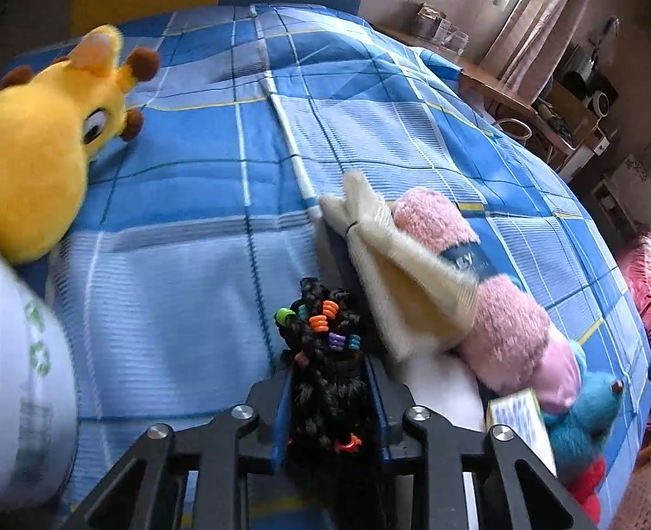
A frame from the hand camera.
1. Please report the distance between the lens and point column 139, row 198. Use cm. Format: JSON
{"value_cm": 15}
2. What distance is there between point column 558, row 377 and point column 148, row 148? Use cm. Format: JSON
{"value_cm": 32}
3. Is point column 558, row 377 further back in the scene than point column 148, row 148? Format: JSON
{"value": false}
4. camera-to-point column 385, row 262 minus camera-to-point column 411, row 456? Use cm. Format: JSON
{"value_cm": 6}
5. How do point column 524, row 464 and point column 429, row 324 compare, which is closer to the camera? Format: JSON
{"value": "point column 524, row 464"}
